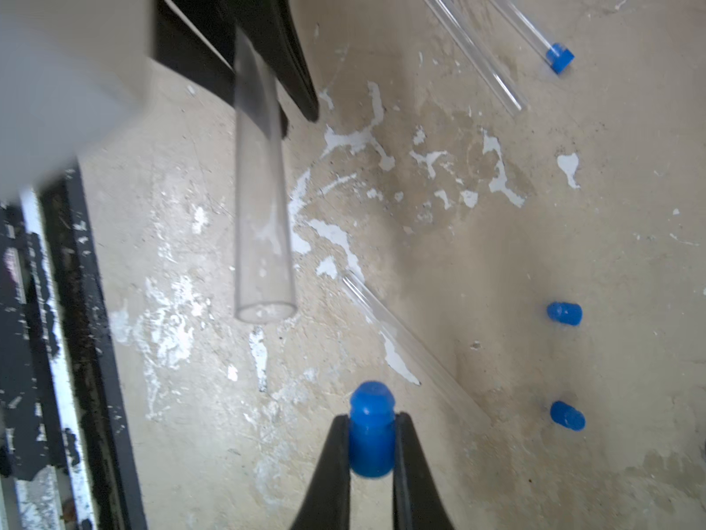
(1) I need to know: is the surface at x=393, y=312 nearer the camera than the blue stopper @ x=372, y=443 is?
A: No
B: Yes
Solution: A
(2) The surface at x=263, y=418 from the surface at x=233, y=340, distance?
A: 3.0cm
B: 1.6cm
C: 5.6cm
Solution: C
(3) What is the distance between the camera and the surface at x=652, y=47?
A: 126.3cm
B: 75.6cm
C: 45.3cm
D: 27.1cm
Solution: D
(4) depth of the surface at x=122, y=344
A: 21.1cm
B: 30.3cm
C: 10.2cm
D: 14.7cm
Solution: A
